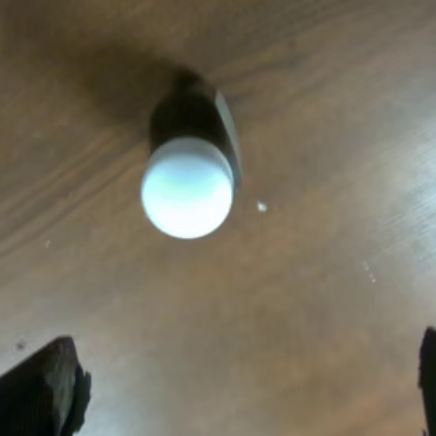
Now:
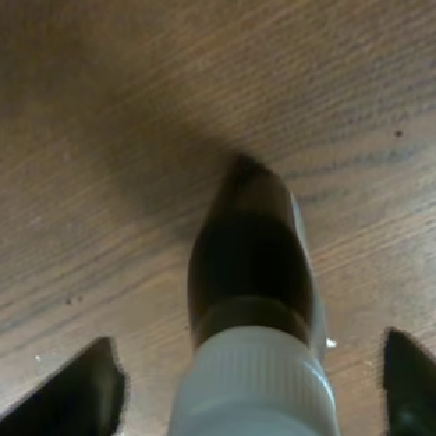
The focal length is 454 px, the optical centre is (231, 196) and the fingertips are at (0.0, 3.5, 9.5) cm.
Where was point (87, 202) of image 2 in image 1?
[73, 116]
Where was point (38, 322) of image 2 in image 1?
[44, 215]
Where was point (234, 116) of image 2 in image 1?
[174, 42]
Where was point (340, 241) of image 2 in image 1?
[260, 129]
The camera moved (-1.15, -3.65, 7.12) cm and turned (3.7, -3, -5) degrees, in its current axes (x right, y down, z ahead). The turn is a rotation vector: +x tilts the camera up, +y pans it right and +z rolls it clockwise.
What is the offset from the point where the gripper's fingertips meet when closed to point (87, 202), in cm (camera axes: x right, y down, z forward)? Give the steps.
In image 1: (73, 116)
Lens distortion: small
Without the rotation = (73, 116) rotated by (-3.7, 3, 5) degrees = (107, 135)
Shift in y = 135 - 202 = -67 px
Pixels from centre = 135 - 196 = -61 px
Depth = (focal length * move down - pixels from centre * move ahead) / shift = (454 * (-3.65) - (-61) * 7.12) / (-67) = (-1657.1 - (-434.32)) / (-67) = -1222.78 / (-67) = 18.3 cm
Right of the camera = (x - centre x) * depth / focal length = (87 - 231) * 18.3 / 454 = -5.8 cm
Down from the camera = (y - centre y) * depth / focal length = (202 - 196) * 18.3 / 454 = 0.2 cm
From the fingertips = (right, down, depth) - fingertips = (-5.8, 0.2, 18.3) - (0.0, 3.5, 9.5) = (-5.8, -3.3, 8.8) cm
Is that point where the fingertips would close? no
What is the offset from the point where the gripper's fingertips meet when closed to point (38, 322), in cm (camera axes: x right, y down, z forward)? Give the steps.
In image 1: (44, 215)
Lens distortion: small
Without the rotation = (44, 215) rotated by (-3.7, 3, 5) degrees = (68, 229)
Shift in y = 229 - 322 = -93 px
Pixels from centre = 229 - 196 = 33 px
Depth = (focal length * move down - pixels from centre * move ahead) / shift = (454 * (-3.65) - 33 * 7.12) / (-93) = (-1657.1 - 234.96) / (-93) = -1892.06 / (-93) = 20.3 cm
Right of the camera = (x - centre x) * depth / focal length = (38 - 231) * 20.3 / 454 = -8.6 cm
Down from the camera = (y - centre y) * depth / focal length = (322 - 196) * 20.3 / 454 = 5.6 cm
From the fingertips = (right, down, depth) - fingertips = (-8.6, 5.6, 20.3) - (0.0, 3.5, 9.5) = (-8.6, 2.1, 10.8) cm
Is that point where the fingertips would close? no
